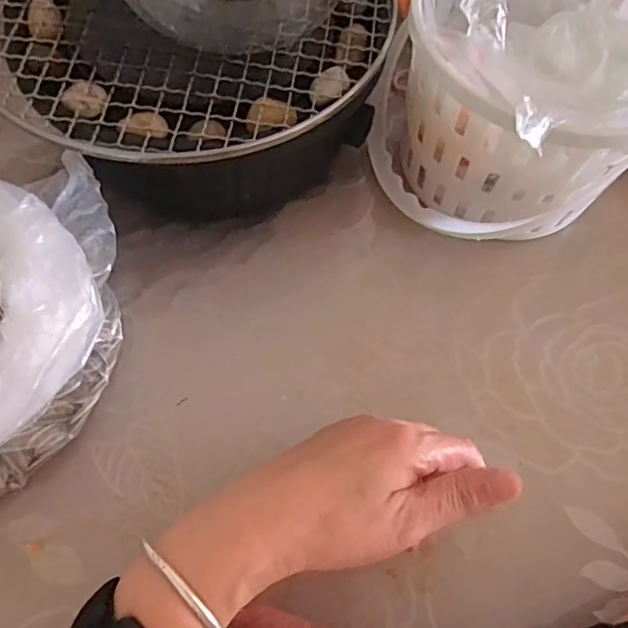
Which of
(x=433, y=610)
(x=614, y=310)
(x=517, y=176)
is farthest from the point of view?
(x=614, y=310)

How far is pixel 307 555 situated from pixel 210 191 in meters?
0.277

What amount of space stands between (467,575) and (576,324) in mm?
184

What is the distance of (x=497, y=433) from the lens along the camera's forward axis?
1.137ft

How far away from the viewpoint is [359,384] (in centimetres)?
35.5

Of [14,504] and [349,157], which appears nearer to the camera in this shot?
[14,504]

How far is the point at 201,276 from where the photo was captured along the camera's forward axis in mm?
392

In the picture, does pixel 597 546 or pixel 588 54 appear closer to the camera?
pixel 597 546

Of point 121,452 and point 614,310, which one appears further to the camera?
point 614,310

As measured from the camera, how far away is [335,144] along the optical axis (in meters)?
0.431

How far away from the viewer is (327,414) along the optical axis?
1.123ft

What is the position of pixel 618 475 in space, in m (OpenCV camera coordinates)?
(0.182, 0.097, 0.342)

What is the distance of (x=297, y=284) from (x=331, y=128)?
12.5 centimetres

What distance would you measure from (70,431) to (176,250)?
0.148 metres

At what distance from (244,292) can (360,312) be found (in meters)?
0.079

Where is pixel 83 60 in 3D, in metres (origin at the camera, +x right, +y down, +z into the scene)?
(-0.137, -0.150, 0.346)

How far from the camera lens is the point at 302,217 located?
42.4 centimetres

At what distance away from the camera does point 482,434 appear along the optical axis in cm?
34.6

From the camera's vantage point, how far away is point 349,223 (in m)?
0.417

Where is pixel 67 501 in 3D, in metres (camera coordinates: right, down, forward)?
(-0.137, 0.104, 0.310)

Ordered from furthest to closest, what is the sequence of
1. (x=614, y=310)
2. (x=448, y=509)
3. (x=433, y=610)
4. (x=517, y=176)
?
(x=614, y=310)
(x=517, y=176)
(x=433, y=610)
(x=448, y=509)

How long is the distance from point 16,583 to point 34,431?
78 mm

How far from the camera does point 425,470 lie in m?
0.264
